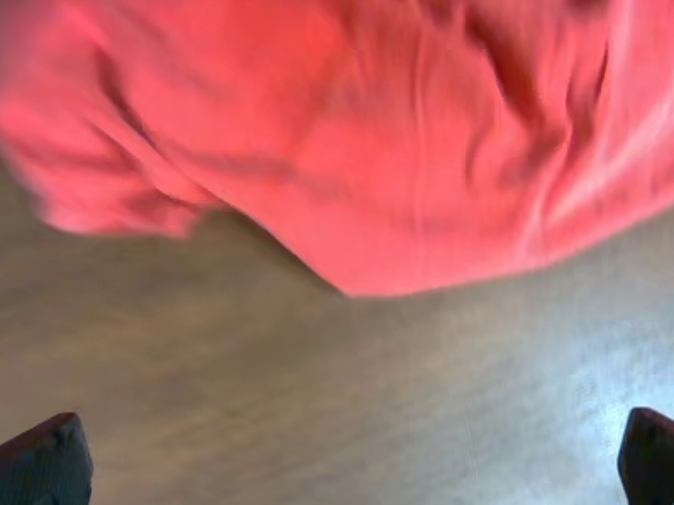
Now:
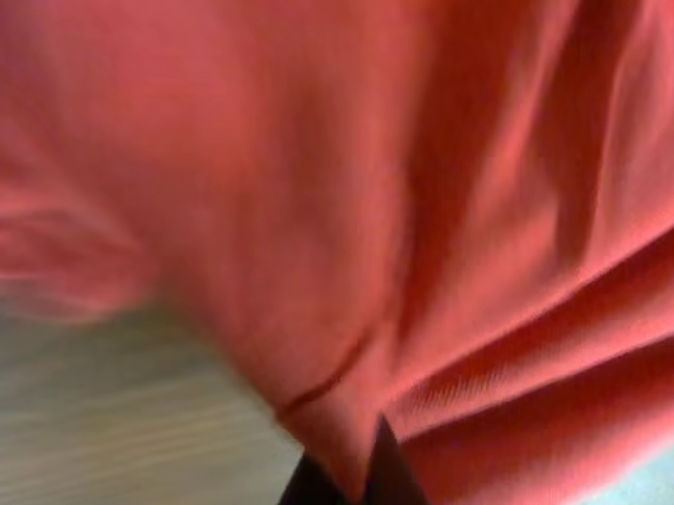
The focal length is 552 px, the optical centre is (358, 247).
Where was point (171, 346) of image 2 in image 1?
[176, 270]
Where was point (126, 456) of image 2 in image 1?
[164, 331]
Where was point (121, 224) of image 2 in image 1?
[140, 214]
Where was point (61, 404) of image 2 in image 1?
[127, 306]
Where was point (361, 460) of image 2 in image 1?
on the gripper
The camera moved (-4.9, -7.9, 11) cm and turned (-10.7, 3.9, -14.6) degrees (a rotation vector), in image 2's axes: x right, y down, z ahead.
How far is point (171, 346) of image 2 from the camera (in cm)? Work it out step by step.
In image 1: (176, 270)
Lens distortion: small
Without the rotation = (176, 270) rotated by (10.7, -3.9, 14.6) degrees = (143, 113)
Disparity in y = 113 − 346 = -233 px
Pixels from centre = 113 − 247 = -134 px
Depth = (focal length × move down − pixels from centre × move ahead) / disparity = (552 × (-7.9) − (-134) × 11) / (-233) = (-4360.8 − (-1474)) / (-233) = -2886.8 / (-233) = 12.4 cm
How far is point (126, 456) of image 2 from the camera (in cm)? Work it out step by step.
In image 1: (164, 331)
Lens distortion: small
Without the rotation = (164, 331) rotated by (10.7, -3.9, 14.6) degrees = (119, 172)
Disparity in y = 172 − 456 = -284 px
Pixels from centre = 172 − 247 = -75 px
Depth = (focal length × move down − pixels from centre × move ahead) / disparity = (552 × (-7.9) − (-75) × 11) / (-284) = (-4360.8 − (-825)) / (-284) = -3535.8 / (-284) = 12.5 cm
